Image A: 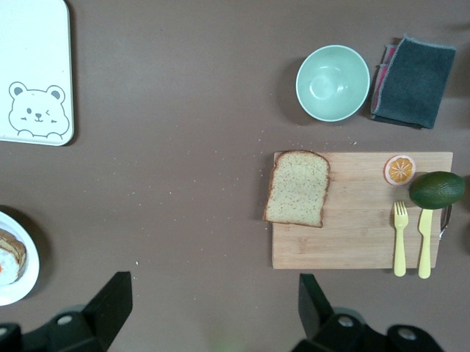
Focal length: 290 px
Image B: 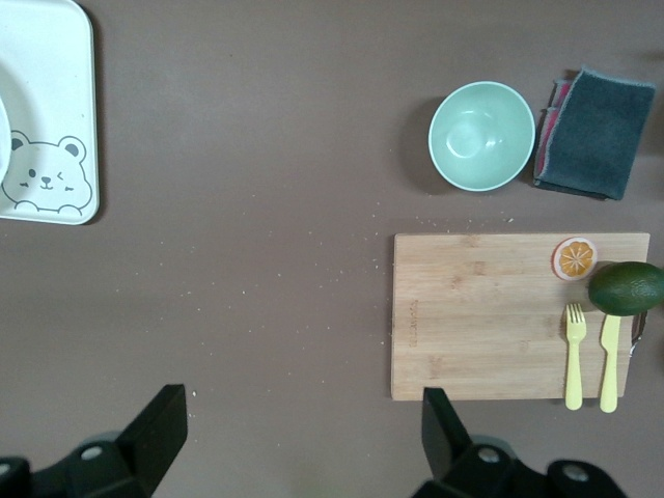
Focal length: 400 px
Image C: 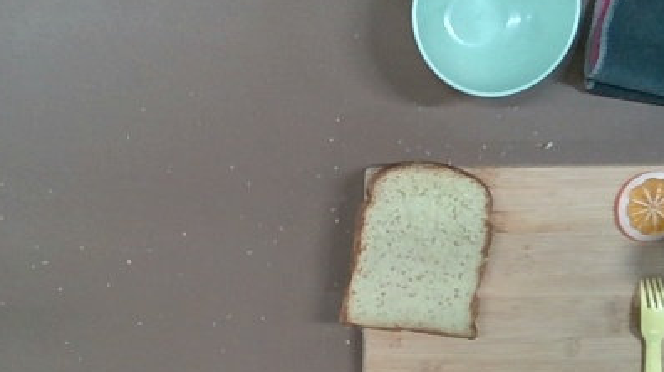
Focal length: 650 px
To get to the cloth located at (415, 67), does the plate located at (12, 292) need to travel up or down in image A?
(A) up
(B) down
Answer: (A)
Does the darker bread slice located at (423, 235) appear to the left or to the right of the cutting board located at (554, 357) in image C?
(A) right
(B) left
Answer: (B)
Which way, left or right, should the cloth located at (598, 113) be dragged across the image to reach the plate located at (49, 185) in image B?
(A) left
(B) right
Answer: (A)
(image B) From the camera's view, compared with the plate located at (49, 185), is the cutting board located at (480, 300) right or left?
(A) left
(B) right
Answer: (B)
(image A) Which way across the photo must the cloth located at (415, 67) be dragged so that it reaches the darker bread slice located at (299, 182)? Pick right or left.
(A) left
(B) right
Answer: (A)
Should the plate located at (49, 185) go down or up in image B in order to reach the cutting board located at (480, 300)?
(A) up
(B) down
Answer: (B)
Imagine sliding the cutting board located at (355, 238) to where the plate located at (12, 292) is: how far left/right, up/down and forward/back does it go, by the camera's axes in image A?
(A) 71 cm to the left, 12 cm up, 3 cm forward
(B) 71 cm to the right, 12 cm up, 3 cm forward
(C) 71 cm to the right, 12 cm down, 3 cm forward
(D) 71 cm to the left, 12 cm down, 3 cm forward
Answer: (D)
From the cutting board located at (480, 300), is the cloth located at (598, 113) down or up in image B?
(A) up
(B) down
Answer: (A)
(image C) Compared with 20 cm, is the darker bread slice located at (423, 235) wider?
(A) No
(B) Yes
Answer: (A)
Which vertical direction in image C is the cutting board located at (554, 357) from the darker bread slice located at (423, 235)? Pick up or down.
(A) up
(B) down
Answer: (B)
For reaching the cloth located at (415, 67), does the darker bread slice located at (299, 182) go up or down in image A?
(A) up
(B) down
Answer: (A)
